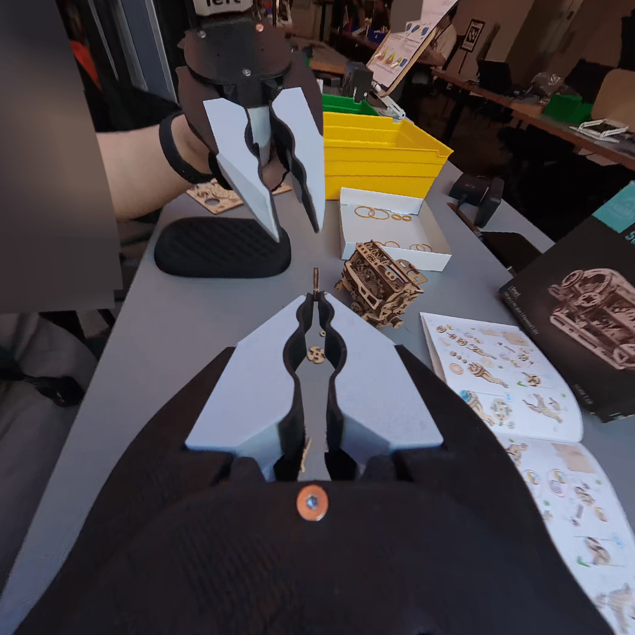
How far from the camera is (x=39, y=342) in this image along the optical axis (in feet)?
0.927

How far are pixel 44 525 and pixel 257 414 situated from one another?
23.5cm

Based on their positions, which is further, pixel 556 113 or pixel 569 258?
pixel 556 113

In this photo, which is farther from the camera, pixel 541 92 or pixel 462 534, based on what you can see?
pixel 541 92

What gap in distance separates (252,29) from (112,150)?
197 mm

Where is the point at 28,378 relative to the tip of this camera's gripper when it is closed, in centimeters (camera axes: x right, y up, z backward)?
(-26.9, -7.1, -9.6)

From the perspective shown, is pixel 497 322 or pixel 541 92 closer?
pixel 497 322

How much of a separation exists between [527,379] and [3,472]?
501 millimetres

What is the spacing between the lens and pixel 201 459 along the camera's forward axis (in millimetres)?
61

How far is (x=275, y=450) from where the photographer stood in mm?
71

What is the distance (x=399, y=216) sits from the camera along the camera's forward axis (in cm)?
53.2

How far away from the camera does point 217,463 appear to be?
0.198ft

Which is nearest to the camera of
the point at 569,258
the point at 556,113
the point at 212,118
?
the point at 212,118

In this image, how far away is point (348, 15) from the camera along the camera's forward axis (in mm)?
4444

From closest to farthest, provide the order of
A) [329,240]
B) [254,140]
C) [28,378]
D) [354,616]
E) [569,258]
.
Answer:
[354,616]
[254,140]
[28,378]
[569,258]
[329,240]

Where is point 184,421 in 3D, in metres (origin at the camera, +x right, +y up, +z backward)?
(-0.035, -0.027, -0.070)

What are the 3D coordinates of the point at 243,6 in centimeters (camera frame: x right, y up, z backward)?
(-5.0, 21.2, -18.1)

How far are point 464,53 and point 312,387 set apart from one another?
5.723 metres

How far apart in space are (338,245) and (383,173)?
202 millimetres

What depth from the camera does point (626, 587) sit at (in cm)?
20.3

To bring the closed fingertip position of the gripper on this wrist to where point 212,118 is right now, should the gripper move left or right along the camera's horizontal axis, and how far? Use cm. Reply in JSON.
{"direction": "left", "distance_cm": 6.6}

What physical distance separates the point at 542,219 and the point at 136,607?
2.556 metres

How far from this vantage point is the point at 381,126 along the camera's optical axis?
64.0 cm

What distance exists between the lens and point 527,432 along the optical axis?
0.269 meters

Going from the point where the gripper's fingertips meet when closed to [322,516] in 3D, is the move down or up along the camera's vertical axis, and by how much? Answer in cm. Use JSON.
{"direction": "down", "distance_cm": 5.0}

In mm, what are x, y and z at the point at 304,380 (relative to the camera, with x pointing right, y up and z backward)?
(-14, -66, -279)

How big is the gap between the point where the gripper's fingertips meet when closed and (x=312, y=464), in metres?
0.159
